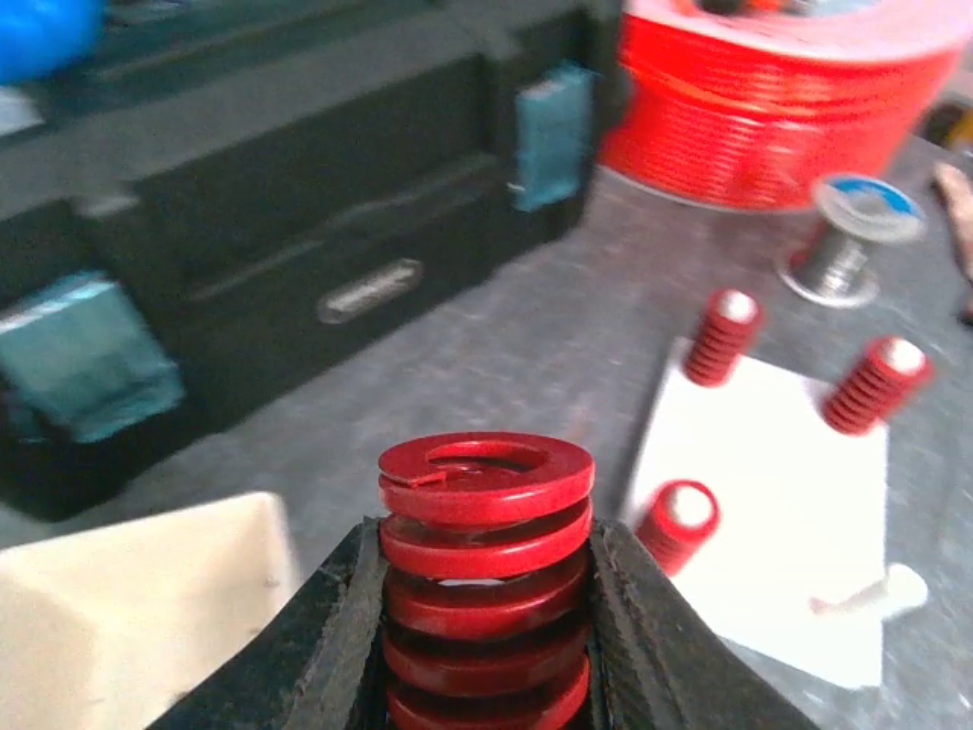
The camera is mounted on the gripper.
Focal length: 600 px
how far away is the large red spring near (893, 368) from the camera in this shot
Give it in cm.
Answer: 29.0 cm
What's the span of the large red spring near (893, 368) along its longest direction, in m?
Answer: 0.063 m
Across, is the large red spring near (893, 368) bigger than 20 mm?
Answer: yes
